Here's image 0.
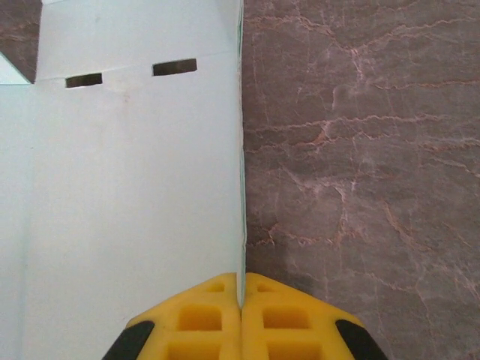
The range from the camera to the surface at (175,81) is 146 millimeters.
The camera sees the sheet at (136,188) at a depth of 133 millimeters.
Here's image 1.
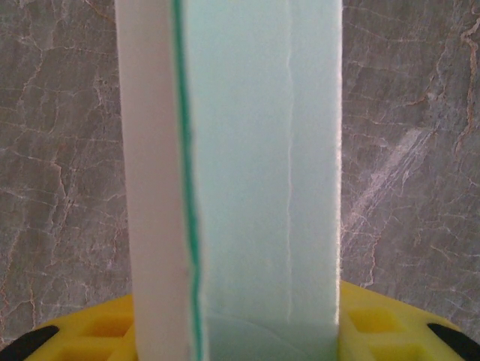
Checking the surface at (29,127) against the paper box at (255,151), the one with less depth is the paper box at (255,151).
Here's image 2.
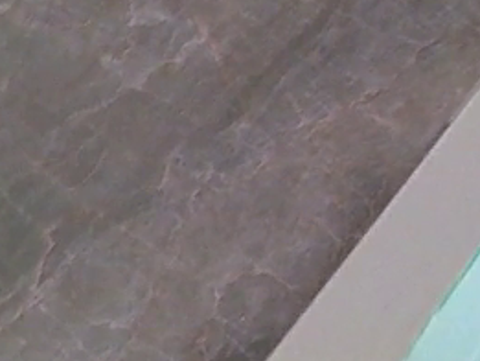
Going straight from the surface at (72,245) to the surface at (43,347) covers 34 millimeters.
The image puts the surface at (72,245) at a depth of 248 millimeters.
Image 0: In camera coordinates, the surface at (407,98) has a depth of 148 millimeters.
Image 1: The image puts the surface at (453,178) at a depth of 160 millimeters.
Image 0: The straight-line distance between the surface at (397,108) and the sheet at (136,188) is 133 millimeters.
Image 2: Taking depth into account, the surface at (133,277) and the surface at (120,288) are 5 millimeters apart.
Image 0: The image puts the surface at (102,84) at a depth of 145 millimeters.
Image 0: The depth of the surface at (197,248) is 128 millimeters.
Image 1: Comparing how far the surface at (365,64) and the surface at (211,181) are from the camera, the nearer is the surface at (211,181).
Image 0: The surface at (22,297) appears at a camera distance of 129 millimeters.
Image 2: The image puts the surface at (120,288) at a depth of 244 millimeters.
